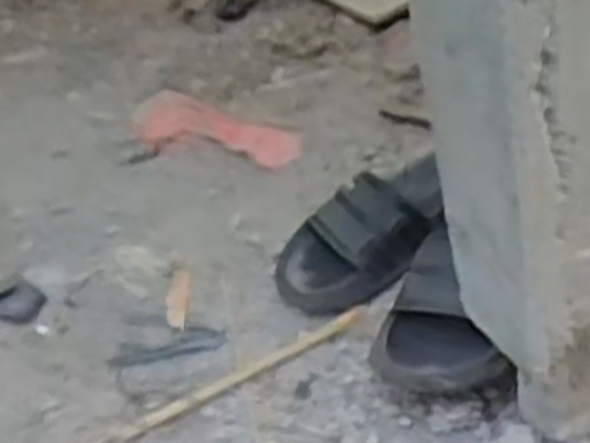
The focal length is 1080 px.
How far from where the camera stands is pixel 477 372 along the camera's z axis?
83.5cm

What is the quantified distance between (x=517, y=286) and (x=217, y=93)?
71.4 centimetres

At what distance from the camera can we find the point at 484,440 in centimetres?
84.9

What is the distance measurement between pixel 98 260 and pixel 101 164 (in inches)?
6.98

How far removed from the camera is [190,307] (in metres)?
1.038

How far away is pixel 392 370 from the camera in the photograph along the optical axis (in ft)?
2.783

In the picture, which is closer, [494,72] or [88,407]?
[494,72]

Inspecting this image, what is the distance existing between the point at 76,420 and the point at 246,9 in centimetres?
70.1

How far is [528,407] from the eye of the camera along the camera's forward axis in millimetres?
840

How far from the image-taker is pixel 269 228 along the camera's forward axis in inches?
44.35

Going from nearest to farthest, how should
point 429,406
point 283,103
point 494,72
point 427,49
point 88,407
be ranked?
point 494,72
point 427,49
point 429,406
point 88,407
point 283,103

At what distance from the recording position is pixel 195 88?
1.327 m

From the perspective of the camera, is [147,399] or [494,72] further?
[147,399]

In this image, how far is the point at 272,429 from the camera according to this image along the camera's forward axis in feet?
3.010

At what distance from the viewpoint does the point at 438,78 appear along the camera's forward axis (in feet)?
2.156

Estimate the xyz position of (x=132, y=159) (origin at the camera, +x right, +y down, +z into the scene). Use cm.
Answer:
(-18.1, -6.9, 124.6)

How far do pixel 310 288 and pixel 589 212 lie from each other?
0.409 m

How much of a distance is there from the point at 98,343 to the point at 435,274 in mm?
352

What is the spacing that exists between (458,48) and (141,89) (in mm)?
808

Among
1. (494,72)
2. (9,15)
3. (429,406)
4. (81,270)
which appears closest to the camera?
(494,72)

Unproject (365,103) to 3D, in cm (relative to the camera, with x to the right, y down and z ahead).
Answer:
(8.2, -13.5, 125.4)

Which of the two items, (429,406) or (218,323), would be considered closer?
(429,406)

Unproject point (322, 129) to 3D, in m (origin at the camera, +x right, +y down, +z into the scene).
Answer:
(0.032, -0.104, 1.237)
